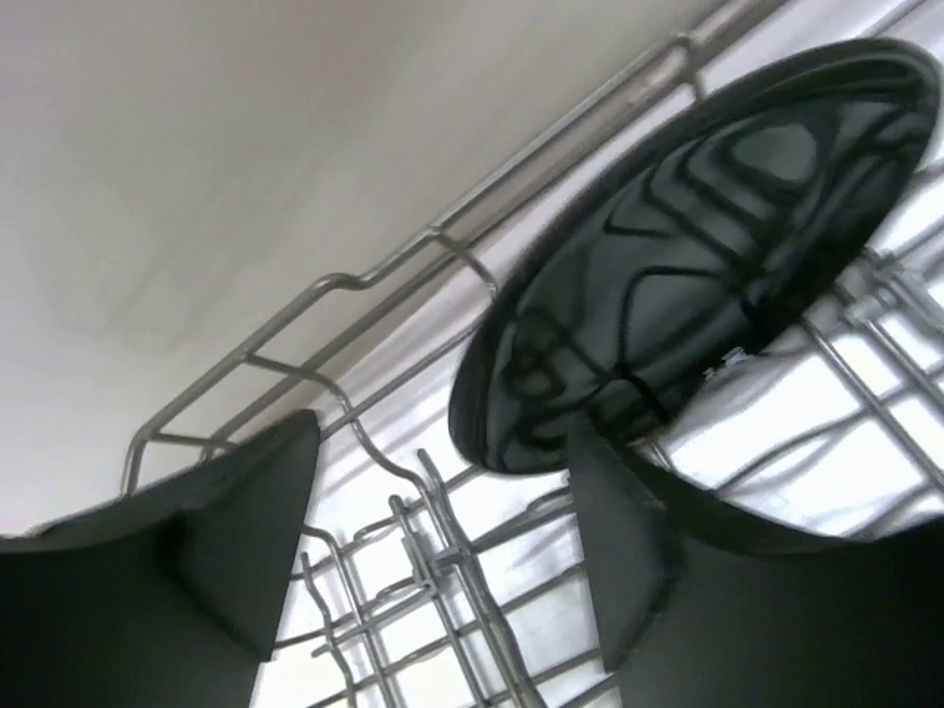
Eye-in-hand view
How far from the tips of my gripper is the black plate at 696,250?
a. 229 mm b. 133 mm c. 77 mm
c.
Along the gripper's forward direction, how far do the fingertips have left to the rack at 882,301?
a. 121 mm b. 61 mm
b.
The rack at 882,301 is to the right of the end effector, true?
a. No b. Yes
b.
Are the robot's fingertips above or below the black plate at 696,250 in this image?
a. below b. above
a.
